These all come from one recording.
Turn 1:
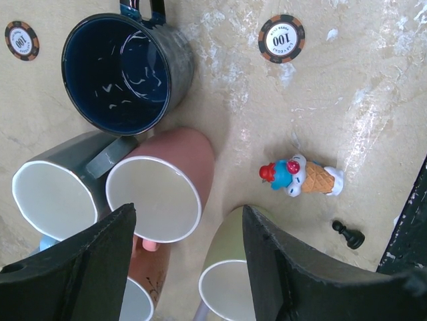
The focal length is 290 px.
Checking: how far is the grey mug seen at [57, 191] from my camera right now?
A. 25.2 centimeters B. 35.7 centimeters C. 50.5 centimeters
A
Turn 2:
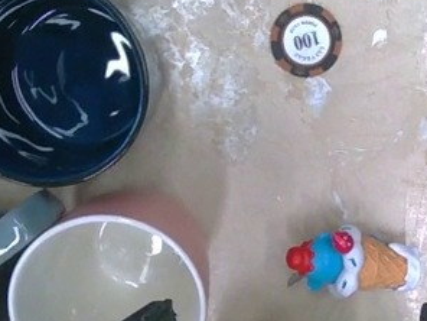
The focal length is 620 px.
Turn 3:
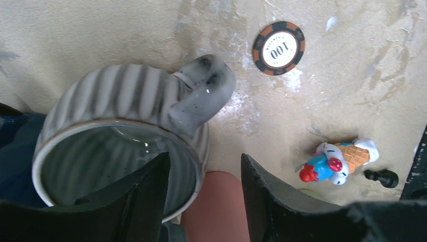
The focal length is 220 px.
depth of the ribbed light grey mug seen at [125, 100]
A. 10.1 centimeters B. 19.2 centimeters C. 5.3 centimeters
A
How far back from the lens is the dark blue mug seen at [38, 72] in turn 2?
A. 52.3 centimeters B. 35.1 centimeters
B
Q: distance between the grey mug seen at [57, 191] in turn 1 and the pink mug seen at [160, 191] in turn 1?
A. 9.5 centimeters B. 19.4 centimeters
A
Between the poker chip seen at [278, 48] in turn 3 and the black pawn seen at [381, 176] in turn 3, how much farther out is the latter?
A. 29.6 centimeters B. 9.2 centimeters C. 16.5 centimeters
B
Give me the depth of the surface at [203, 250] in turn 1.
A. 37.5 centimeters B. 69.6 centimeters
A
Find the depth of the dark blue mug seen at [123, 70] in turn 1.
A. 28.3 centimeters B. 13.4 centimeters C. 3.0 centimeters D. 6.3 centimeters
A
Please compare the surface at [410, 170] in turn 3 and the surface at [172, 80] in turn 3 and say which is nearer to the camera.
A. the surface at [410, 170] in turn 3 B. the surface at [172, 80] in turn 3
B
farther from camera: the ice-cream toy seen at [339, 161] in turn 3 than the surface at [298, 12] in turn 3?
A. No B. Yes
B
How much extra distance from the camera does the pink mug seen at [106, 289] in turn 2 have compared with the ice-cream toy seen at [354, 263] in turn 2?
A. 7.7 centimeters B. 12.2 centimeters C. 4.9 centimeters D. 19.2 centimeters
C
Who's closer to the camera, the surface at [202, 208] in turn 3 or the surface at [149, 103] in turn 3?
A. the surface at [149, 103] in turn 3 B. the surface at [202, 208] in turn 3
A
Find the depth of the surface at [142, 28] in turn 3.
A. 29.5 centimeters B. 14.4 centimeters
B
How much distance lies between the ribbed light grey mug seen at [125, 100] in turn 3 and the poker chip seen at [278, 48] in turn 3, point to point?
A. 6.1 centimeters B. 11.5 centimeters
B
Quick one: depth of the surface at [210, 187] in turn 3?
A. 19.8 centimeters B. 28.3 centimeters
A
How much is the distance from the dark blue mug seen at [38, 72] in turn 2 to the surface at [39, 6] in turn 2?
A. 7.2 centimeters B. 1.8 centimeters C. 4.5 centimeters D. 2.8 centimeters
C
